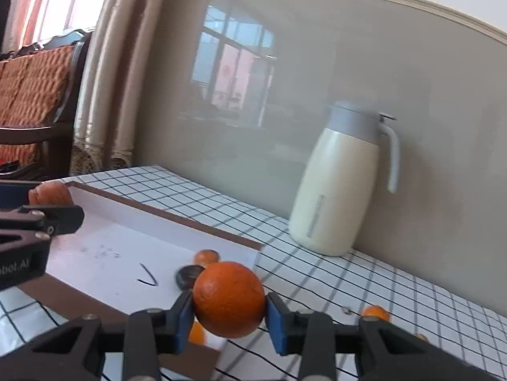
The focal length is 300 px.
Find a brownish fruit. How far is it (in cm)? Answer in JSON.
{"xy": [227, 292], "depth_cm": 13.2}
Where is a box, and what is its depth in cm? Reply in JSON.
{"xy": [114, 269], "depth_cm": 34.5}
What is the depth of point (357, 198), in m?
0.484
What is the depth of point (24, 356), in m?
0.056
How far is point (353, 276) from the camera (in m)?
0.476
